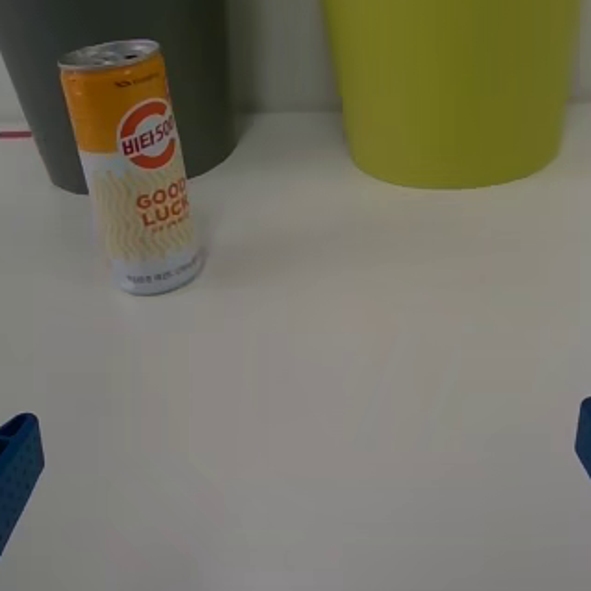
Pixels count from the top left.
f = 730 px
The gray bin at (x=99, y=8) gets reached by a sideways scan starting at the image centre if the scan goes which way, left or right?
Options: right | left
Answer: left
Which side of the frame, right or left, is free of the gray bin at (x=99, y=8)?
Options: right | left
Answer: right
